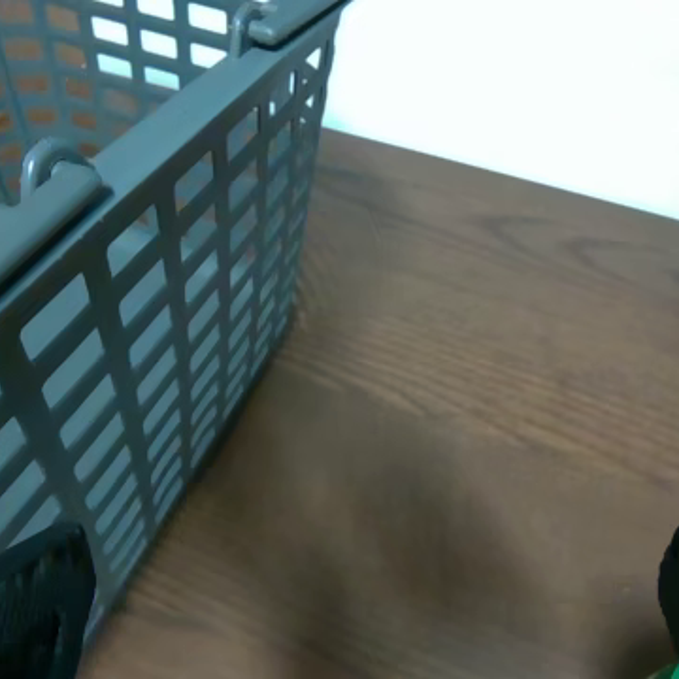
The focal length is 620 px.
Along the tool axis, the basket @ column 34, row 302 sits beyond the tool tip by 5 cm.
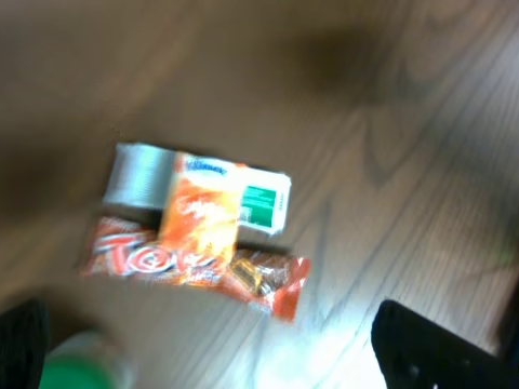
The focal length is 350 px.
Along the tool axis, the packet @ column 262, row 279 sits beyond the tool tip by 16 cm.
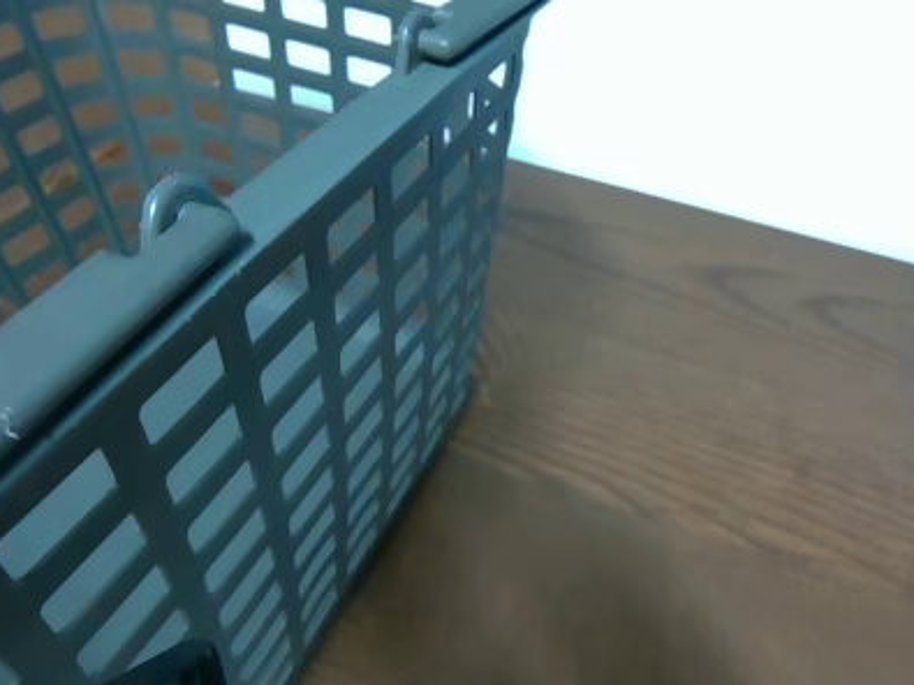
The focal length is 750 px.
Along the tool axis, the basket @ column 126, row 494 sits beyond the tool tip by 6 cm.
